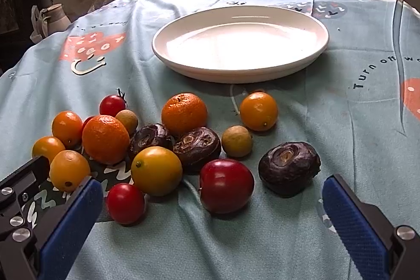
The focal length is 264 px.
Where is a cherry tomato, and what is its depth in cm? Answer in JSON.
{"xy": [125, 203], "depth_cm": 17.1}
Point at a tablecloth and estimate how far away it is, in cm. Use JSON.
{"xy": [389, 149], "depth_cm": 19.2}
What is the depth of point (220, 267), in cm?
13.9
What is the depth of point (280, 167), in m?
0.184
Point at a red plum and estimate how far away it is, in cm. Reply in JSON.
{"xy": [227, 191], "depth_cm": 16.6}
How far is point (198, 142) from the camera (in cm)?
21.4
